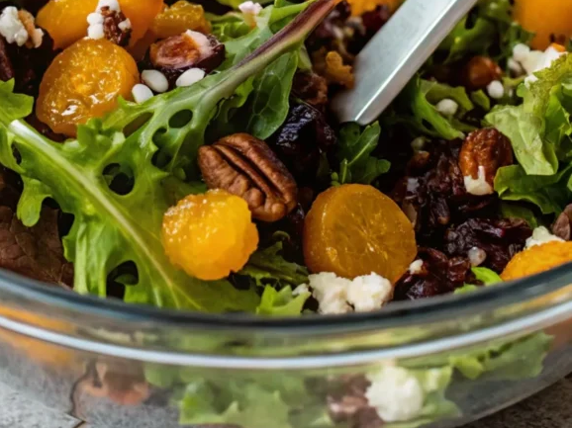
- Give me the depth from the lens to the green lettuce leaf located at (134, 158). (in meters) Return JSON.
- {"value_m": 0.456}
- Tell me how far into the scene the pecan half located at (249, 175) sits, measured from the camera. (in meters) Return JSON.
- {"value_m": 0.450}
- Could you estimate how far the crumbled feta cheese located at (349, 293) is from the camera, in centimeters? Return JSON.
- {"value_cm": 44.1}
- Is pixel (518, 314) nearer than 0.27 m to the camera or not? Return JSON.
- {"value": false}
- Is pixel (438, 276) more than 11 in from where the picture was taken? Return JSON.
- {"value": true}
